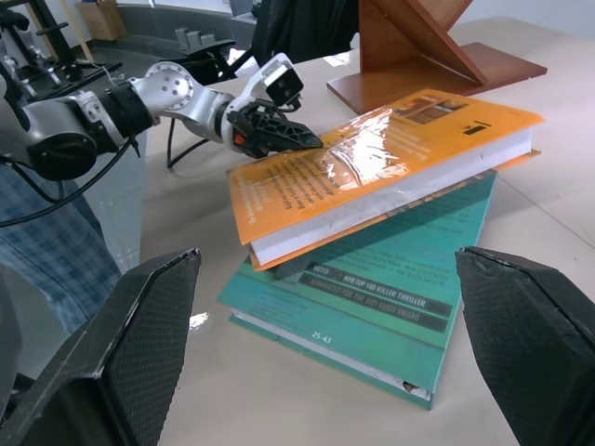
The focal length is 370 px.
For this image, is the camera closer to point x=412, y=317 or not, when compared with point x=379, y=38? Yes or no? yes
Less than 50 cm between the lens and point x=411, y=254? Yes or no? yes
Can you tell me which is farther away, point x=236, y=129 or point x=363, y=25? point x=363, y=25
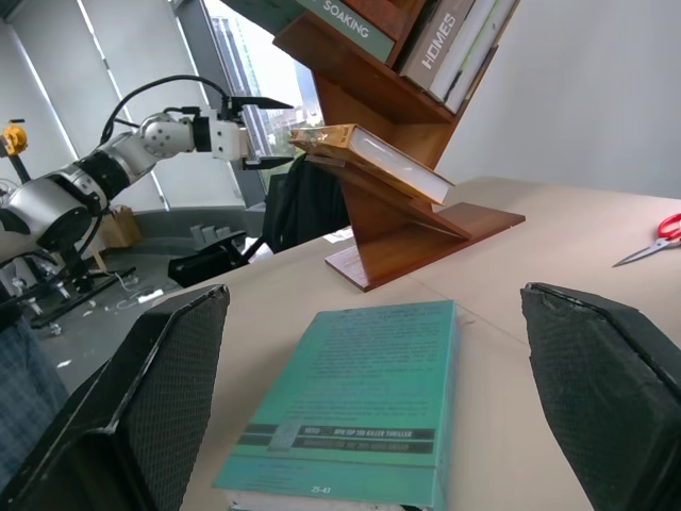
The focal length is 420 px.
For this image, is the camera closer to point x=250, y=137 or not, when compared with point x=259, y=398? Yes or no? no
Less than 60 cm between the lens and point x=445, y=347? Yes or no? yes
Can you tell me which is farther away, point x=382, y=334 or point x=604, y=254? point x=604, y=254
